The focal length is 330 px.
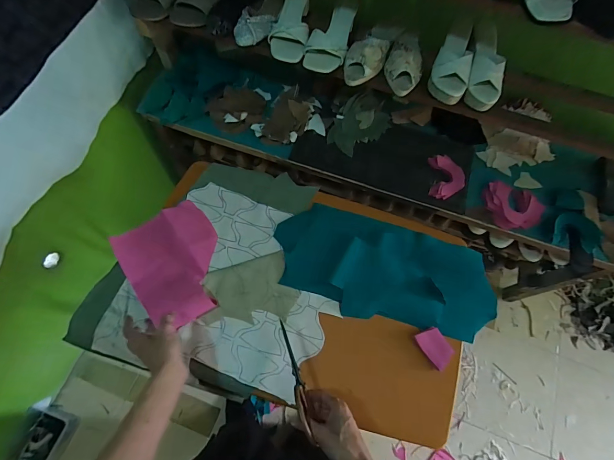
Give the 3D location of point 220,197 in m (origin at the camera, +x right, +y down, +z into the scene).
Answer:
(-0.216, -0.080, 0.819)

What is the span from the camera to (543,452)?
4.081 ft

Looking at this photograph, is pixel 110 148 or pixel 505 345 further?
pixel 505 345

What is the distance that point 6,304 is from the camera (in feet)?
2.997

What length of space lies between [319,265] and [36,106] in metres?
0.744

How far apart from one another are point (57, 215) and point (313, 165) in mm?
775

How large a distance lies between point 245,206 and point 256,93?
0.471 metres

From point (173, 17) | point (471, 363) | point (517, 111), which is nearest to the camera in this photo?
point (173, 17)

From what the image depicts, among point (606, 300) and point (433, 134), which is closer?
point (433, 134)

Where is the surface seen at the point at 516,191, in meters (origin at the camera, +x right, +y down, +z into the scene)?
(0.635, -0.116, 0.996)

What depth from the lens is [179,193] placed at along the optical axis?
80.6 centimetres

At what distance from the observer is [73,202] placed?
1.004 m

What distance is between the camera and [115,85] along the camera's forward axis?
38.84 inches

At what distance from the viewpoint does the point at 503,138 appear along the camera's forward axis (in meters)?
1.083

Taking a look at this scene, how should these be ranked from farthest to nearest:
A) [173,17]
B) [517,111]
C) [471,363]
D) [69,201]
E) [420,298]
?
[471,363] → [517,111] → [69,201] → [173,17] → [420,298]

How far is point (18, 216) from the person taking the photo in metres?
0.808

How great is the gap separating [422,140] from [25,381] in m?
1.568

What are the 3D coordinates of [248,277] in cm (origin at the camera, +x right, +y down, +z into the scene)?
(-13.2, 10.6, 73.6)

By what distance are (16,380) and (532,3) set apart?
165.1cm

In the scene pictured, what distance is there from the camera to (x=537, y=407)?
1.308 metres

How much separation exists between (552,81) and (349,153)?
2.203ft

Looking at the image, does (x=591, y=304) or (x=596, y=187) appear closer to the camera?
(x=596, y=187)

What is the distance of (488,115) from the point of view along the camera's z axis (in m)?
1.159
